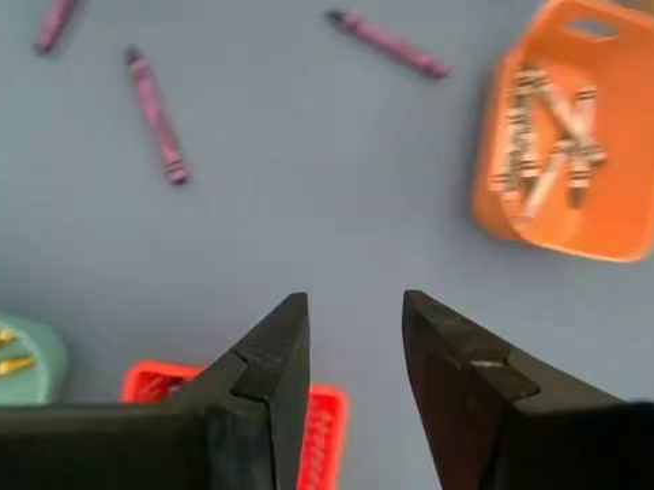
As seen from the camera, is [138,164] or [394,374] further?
[394,374]

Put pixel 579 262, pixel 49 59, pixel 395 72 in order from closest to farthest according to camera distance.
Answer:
pixel 49 59 < pixel 395 72 < pixel 579 262

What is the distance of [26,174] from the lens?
0.258 meters

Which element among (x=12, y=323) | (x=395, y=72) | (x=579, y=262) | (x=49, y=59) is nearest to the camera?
(x=12, y=323)

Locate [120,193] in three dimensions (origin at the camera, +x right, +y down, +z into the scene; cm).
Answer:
(-12.8, -3.2, 26.9)

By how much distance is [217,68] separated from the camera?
0.933ft

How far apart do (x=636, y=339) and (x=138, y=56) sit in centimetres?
40.8

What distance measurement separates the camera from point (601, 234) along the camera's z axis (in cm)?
30.7

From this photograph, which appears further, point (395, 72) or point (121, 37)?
point (395, 72)

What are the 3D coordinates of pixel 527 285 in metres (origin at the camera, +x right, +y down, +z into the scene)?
(0.145, 0.029, 0.326)

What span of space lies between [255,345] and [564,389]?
4.7cm

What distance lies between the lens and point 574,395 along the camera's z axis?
6.2 centimetres

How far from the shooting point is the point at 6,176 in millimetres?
256

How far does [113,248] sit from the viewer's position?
26.7 cm

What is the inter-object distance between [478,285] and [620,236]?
93mm

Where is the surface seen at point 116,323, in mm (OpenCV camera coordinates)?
(-129, 48, 266)

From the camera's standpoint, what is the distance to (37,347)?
0.673 feet

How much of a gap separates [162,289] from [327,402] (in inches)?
4.79

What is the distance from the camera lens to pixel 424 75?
31.5 centimetres

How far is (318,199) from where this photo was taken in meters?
0.296

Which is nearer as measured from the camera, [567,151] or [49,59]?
[49,59]

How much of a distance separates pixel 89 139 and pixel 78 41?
6.2 centimetres

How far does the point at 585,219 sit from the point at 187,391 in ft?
1.104
